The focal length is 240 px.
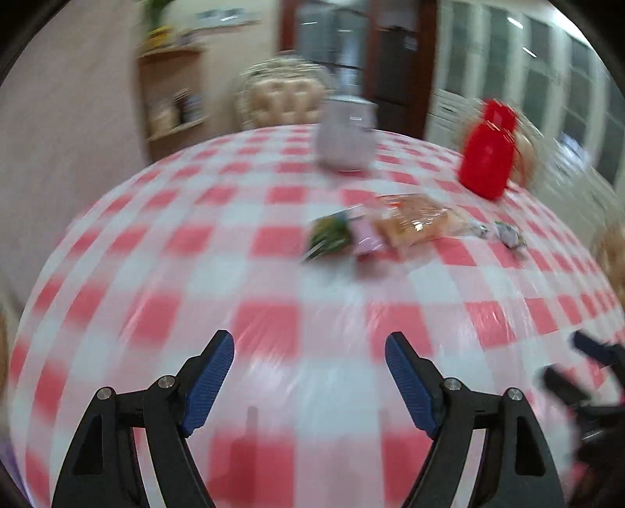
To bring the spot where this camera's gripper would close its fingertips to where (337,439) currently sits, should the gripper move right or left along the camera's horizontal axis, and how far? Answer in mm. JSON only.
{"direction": "right", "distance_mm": 19}

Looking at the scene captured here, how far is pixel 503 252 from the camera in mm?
276

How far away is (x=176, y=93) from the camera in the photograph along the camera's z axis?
0.679 meters

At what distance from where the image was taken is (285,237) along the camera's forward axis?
0.889ft

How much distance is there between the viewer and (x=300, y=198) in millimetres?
338

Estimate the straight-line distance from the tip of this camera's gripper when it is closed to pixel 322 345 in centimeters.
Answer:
5.3

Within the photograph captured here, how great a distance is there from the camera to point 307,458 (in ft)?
0.380

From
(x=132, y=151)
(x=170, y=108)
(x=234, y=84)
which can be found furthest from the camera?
(x=234, y=84)

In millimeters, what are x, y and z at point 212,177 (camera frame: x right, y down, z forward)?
(-176, -170, 395)

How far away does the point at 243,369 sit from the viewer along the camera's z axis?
15.9 centimetres

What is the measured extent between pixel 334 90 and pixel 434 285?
1276 millimetres

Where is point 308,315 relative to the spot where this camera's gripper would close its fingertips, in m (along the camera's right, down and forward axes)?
(0.001, 0.003, 0.066)

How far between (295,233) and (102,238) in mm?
303

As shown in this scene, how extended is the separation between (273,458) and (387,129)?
264.8 centimetres

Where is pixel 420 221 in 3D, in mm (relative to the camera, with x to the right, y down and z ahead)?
(123, -53, 240)

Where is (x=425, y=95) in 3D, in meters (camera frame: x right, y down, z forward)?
(1.094, -1.630, 1.603)

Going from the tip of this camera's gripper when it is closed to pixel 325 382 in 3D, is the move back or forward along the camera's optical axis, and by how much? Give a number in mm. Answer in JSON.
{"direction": "forward", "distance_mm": 25}

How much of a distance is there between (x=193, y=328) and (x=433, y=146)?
2.929 feet

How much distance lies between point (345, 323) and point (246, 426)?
0.111 meters

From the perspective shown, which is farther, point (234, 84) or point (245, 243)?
point (234, 84)

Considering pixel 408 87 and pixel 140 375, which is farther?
pixel 408 87

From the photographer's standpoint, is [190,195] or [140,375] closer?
[140,375]

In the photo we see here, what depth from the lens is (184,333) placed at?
0.177 meters

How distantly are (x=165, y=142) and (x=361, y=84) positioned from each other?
1.449 meters

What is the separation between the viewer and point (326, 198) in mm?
342

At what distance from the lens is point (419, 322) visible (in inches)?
7.57

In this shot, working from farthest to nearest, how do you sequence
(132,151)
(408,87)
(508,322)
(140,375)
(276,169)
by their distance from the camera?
(408,87)
(132,151)
(276,169)
(508,322)
(140,375)
